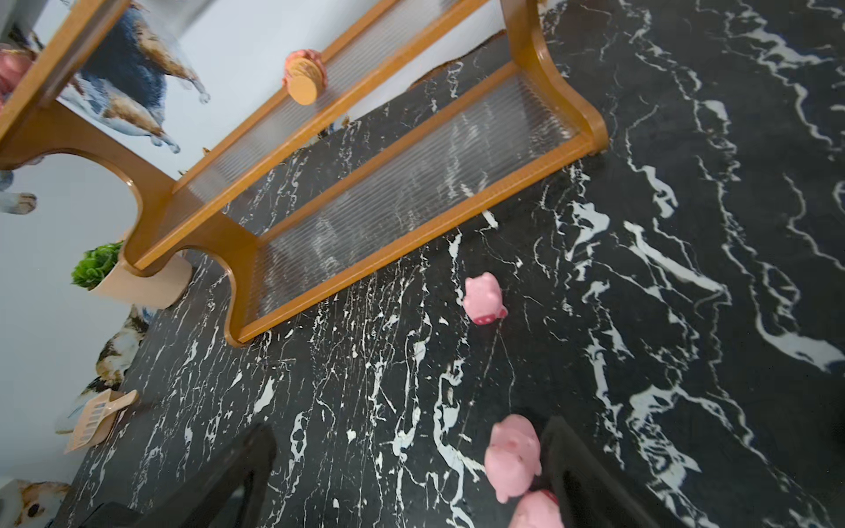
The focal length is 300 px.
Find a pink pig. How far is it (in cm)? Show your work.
Position in the image: (482, 299)
Edge pixels: (475, 277), (490, 322)
Size in the image = sqrt((490 - 475)^2 + (322 - 277)^2) = 47 px
True size: about 3.9 cm
Distance from the camera = focal length * true size / size in the image = 300 * 3.9 / 47 = 24.9 cm
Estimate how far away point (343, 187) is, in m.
0.475
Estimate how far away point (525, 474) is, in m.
0.179
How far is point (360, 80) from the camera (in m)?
0.246
